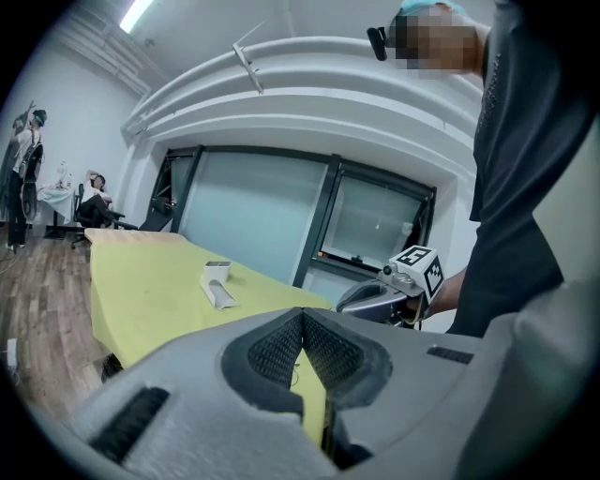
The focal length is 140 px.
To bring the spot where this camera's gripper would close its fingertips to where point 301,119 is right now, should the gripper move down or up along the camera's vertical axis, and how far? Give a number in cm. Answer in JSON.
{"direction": "up", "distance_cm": 94.4}

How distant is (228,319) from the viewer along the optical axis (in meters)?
0.39

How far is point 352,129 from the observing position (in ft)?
2.63

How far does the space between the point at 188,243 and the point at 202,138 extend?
1.23 metres

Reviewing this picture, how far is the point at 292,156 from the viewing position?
1203 millimetres

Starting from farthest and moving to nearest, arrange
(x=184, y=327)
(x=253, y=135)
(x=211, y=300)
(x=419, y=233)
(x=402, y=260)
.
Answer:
(x=253, y=135) > (x=419, y=233) > (x=211, y=300) > (x=184, y=327) > (x=402, y=260)

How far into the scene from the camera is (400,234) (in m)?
1.17

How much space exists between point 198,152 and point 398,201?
2.34 metres

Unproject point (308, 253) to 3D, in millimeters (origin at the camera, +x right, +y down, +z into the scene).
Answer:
(73, 125, 1096)

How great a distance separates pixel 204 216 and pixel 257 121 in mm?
1134

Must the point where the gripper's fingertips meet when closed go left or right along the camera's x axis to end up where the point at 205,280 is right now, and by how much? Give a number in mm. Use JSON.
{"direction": "left", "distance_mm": 401}

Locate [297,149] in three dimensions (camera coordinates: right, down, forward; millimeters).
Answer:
(-18, -810, 1171)

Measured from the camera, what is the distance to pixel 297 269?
1112 millimetres

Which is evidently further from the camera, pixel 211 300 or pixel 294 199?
pixel 294 199

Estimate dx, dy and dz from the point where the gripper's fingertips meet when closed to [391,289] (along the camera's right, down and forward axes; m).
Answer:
(0.143, 0.031, 0.091)

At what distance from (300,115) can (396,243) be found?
140.6 centimetres

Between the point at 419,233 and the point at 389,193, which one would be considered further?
the point at 389,193

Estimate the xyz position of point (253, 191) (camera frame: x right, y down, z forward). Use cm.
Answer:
(-45.0, -45.1, 130.9)

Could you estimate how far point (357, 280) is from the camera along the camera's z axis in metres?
1.07

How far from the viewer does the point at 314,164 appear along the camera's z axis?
3.930 feet

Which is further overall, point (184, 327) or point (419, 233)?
point (419, 233)

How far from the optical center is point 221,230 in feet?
4.50

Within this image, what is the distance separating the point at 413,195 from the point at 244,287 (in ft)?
4.74

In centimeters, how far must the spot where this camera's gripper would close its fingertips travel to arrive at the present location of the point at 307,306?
61.4

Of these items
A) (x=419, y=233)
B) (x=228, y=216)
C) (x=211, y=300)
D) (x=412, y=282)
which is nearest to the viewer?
(x=412, y=282)

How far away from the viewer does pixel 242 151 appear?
1.31 m

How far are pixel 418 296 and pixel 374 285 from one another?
0.08 meters
